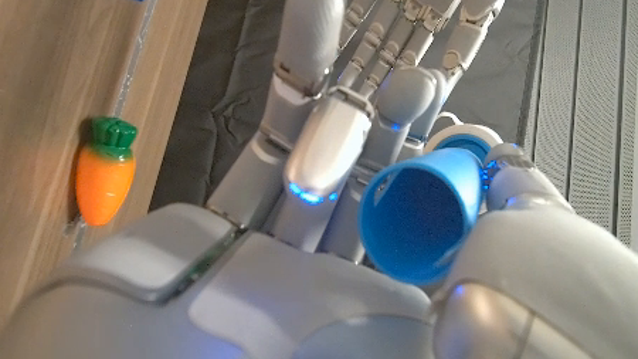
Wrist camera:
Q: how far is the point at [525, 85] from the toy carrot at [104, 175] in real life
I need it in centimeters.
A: 94.6
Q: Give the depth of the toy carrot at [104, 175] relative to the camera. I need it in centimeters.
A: 27.5
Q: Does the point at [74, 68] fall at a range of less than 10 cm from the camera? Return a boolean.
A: false
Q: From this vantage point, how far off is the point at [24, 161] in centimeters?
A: 22.3
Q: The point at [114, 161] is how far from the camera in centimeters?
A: 27.9
